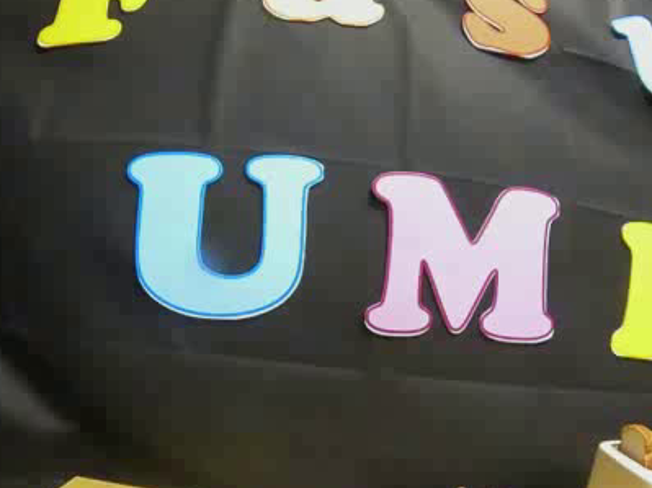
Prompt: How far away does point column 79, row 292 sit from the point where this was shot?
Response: Close to 79.1cm.

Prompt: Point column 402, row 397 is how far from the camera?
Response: Somewhere near 82.8cm.

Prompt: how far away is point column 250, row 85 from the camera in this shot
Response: Close to 90.0cm.

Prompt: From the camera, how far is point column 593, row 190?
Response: Looks like 96.4cm.

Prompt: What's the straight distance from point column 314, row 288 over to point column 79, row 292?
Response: That's roughly 37.9cm.

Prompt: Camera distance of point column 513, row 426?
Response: It's 84.5cm away.

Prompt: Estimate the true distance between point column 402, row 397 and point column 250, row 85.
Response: Just about 65.6cm.

